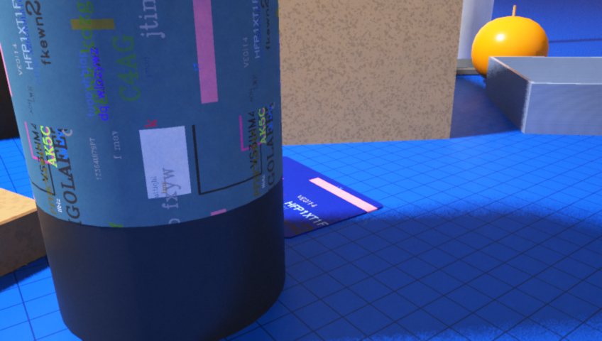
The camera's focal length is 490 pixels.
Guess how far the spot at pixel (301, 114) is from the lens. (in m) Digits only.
0.308

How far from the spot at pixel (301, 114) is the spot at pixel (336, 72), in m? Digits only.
0.033

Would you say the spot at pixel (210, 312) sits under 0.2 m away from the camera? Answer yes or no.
yes

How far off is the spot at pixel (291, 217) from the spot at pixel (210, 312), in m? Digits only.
0.082

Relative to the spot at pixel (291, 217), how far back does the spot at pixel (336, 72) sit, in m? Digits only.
0.085

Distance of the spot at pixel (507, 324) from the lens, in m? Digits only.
0.148

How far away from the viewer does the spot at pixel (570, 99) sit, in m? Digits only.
0.320

